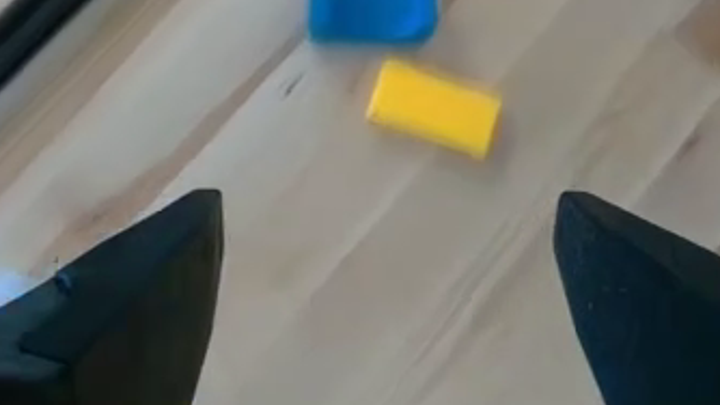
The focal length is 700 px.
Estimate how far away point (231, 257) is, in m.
0.337
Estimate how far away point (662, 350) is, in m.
0.080
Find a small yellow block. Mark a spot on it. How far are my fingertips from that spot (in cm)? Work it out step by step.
Where the fingertips would meet: pixel (403, 227), depth ≈ 11.0 cm
Small yellow block: pixel (432, 108), depth ≈ 34.0 cm
Forward = object depth - fingertip depth = 34.0 - 11.0 = 23.0 cm
Right of the fingertips ≈ 3.5 cm
Down from the fingertips ≈ -1.8 cm
Straight-line distance = √(forward² + right² + down²) = √(23.0² + 3.5² + (-1.8)²) = 23.3 cm
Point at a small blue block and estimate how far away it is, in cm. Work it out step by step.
Position in the image: (371, 3)
Edge pixels: (307, 6), (438, 6)
Apparent size = 438 - 307 = 131 px
Physical size ≈ 6.3 cm
Distance from the camera = focal length · physical size / apparent size = 700 · 6.3 / 131 = 33.7 cm
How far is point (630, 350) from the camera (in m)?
0.087
